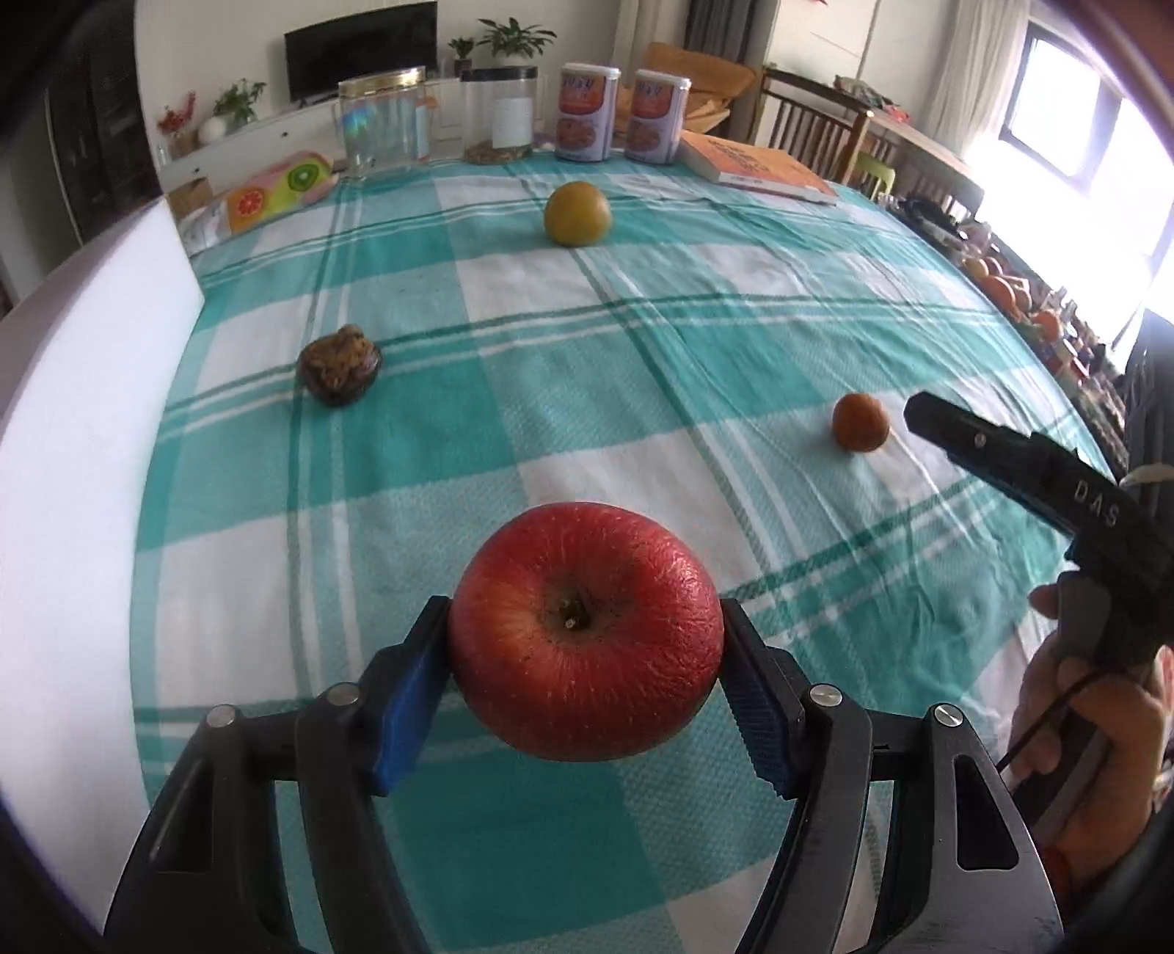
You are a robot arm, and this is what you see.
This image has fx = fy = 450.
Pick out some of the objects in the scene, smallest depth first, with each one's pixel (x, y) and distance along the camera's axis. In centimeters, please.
1. brown dried mushroom: [337, 368], 18.0 cm
2. small orange fruit: [861, 424], 19.3 cm
3. yellow orange fruit: [577, 214], 26.7 cm
4. clear glass jar: [498, 117], 35.1 cm
5. white canister: [659, 103], 36.5 cm
6. orange book: [718, 161], 41.2 cm

